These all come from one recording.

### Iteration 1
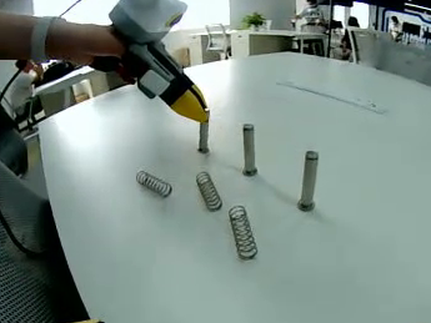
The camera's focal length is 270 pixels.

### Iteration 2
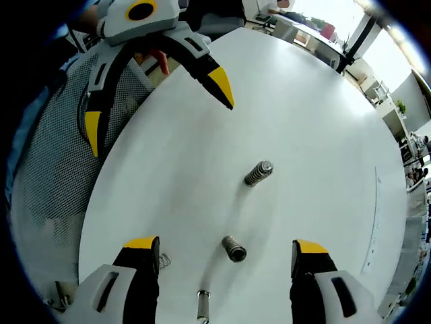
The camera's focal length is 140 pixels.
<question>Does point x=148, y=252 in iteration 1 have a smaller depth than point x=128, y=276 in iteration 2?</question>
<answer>no</answer>
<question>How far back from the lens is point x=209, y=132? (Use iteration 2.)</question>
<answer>200 mm</answer>
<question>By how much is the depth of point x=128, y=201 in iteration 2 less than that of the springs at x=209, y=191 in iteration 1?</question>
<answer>105 mm</answer>
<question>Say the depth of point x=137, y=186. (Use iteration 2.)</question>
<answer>169 mm</answer>
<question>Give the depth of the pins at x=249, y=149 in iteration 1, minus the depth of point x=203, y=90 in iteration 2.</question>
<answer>64 mm</answer>
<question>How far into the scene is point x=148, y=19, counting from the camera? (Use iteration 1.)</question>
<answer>253 mm</answer>
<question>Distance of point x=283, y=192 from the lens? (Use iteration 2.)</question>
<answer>185 mm</answer>
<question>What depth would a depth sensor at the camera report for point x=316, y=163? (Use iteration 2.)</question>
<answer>204 mm</answer>
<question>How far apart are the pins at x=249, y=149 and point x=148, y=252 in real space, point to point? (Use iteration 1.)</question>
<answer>152 mm</answer>
